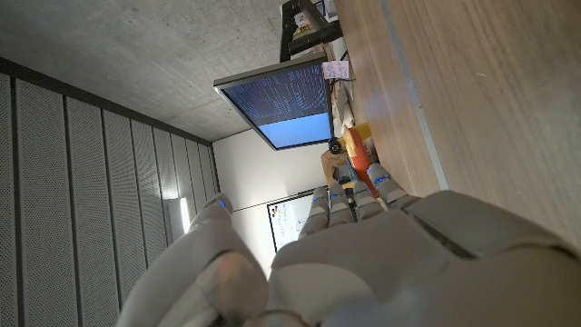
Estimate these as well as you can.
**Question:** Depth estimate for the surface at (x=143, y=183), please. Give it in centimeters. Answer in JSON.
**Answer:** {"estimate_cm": 151.6}

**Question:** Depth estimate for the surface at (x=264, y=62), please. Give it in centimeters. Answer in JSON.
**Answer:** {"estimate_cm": 142.6}

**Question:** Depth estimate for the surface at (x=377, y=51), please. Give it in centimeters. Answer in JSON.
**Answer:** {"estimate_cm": 33.0}

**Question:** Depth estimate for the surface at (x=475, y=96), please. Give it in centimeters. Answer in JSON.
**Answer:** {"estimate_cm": 15.6}

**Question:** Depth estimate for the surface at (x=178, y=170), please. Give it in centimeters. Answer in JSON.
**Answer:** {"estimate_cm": 186.6}

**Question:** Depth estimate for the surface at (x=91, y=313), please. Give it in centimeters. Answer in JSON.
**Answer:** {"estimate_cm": 104.9}

